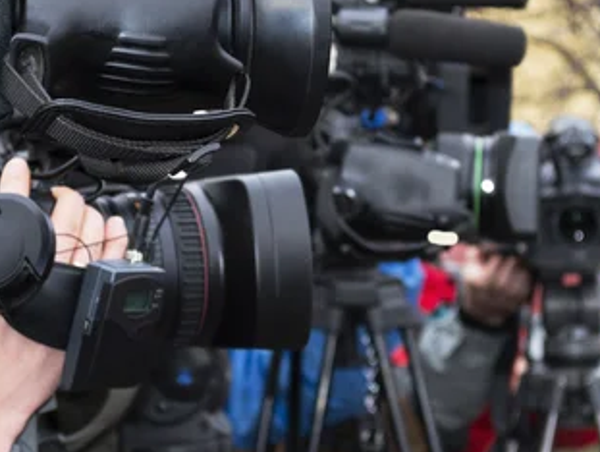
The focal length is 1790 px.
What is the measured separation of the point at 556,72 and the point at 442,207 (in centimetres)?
939

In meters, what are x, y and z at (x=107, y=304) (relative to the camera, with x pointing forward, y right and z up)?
(1.53, -0.16, -0.07)

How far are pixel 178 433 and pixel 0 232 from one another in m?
1.06

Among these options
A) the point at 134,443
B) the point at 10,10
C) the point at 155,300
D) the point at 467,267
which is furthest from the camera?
the point at 467,267

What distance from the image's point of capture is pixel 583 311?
11.4 ft

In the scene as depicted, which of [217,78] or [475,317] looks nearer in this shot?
[217,78]

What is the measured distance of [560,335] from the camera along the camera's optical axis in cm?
349

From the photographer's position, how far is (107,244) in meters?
1.65

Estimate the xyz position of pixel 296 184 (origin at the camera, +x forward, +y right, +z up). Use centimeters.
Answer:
(189, 0, 4)

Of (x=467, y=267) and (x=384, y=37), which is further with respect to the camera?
(x=467, y=267)

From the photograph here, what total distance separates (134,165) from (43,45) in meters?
0.14

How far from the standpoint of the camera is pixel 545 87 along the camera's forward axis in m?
12.3

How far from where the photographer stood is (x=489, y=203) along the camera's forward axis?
3107 millimetres

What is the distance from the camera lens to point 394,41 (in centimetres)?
283

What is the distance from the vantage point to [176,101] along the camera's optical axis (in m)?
1.37

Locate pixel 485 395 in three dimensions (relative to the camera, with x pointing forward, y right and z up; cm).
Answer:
(374, 38, -35)

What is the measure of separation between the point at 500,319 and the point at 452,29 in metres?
1.06

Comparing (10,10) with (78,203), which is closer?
(10,10)

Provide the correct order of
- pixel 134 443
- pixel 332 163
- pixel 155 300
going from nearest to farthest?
1. pixel 155 300
2. pixel 134 443
3. pixel 332 163

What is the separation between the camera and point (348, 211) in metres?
2.88

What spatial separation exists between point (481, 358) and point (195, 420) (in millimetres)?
1365

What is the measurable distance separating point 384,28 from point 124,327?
1.38 meters

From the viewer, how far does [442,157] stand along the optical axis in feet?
9.81
